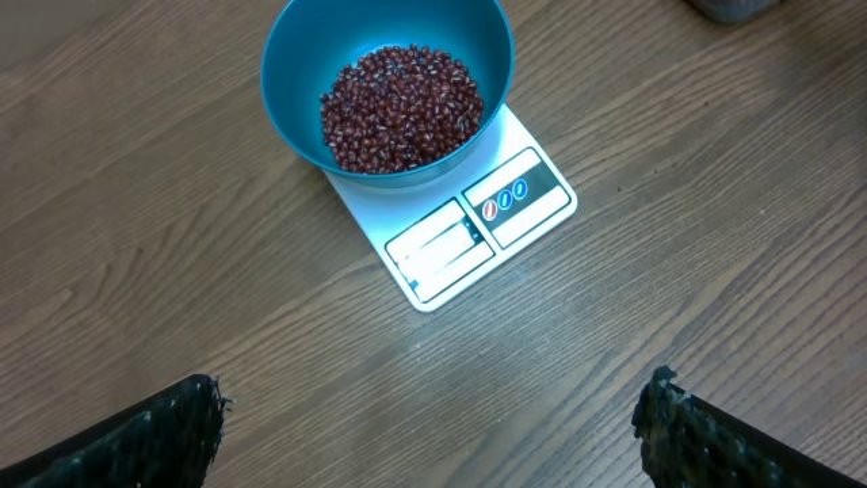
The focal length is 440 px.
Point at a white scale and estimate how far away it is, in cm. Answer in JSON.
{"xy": [450, 225], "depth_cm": 34.3}
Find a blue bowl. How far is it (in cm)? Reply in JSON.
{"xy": [327, 31], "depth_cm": 33.4}
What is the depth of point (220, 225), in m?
0.383
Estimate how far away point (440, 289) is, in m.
0.336
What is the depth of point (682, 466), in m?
0.083
